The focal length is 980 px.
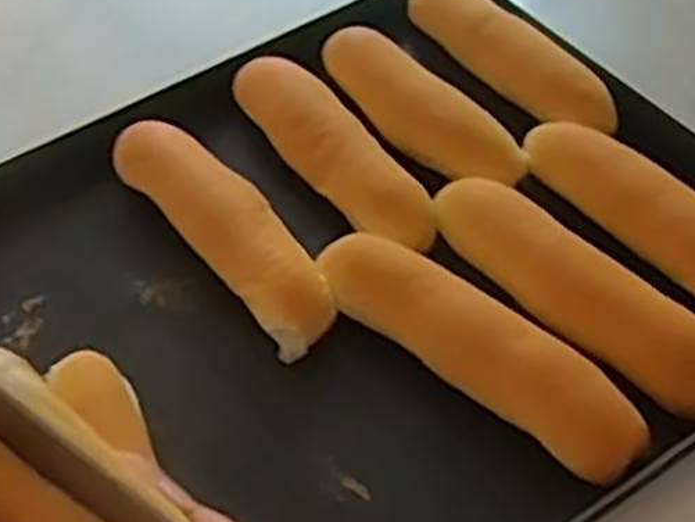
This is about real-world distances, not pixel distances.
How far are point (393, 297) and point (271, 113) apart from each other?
0.165 m

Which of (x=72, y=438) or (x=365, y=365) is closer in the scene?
(x=72, y=438)

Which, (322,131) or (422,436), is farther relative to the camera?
(322,131)

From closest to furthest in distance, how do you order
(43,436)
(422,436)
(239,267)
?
(43,436) < (422,436) < (239,267)

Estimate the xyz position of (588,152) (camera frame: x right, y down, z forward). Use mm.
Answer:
(135, -61, 545)

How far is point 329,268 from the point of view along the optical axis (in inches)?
20.89

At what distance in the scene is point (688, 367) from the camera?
481mm

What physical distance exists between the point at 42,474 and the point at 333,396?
27.3 centimetres

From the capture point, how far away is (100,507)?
254 mm

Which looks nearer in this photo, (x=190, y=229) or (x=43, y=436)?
(x=43, y=436)

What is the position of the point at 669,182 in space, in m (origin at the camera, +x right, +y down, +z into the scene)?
(0.175, -0.043, 0.530)

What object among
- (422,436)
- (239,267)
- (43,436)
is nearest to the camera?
(43,436)

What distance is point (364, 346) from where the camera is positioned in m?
0.525

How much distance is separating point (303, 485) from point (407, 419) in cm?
6.1

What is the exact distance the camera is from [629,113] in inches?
23.45

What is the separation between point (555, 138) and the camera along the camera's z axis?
568mm

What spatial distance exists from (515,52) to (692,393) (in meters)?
0.252

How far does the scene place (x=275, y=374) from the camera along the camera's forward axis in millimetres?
524

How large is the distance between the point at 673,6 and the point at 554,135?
2.739 ft

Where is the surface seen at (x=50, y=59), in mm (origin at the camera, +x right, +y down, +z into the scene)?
(-271, -184, 891)

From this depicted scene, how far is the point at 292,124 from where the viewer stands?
1.968 ft

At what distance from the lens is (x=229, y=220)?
554 mm

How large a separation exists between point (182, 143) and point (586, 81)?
0.250 metres
